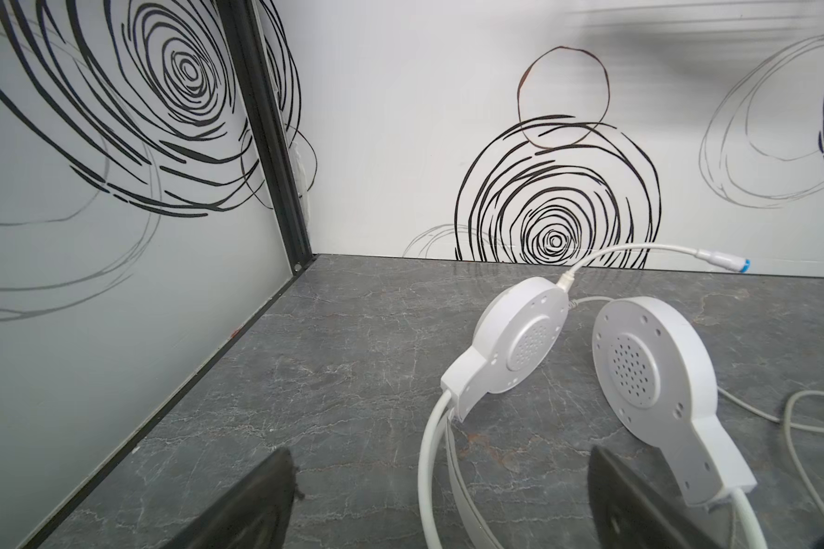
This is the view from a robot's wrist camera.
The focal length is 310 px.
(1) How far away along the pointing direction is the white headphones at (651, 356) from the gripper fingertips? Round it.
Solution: Estimated 11 centimetres.
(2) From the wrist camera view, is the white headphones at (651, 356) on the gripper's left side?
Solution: no
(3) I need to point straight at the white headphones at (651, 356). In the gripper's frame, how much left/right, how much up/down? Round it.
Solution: It's 15 centimetres to the right and 5 centimetres down.
